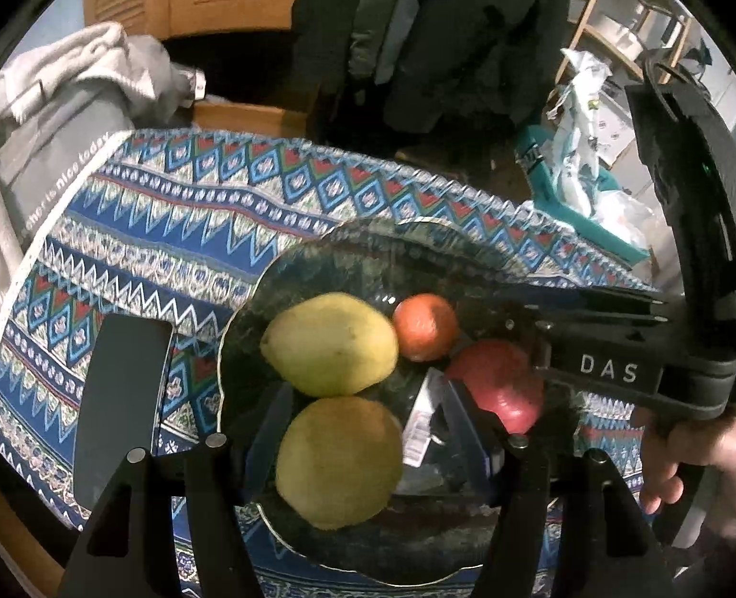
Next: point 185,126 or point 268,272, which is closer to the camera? point 268,272
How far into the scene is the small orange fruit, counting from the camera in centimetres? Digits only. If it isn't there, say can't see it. 18.6
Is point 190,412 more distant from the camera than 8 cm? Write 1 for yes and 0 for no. 1
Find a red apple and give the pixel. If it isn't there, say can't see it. 499,383
